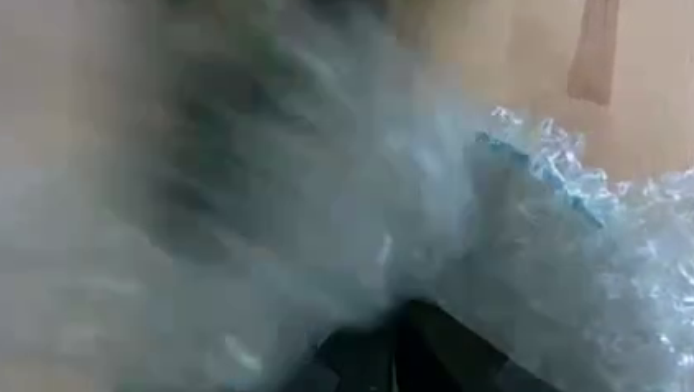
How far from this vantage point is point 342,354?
7.4 cm

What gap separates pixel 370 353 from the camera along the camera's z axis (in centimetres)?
7.4

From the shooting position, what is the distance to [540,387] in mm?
65

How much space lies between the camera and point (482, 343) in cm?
7.8

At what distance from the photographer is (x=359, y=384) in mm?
65

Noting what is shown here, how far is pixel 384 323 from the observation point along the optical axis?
8.7 cm

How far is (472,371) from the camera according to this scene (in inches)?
2.71

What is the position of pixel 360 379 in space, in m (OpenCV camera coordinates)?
(0.002, 0.023, 0.066)

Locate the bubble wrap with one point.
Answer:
[407,284]

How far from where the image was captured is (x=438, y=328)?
0.08 m
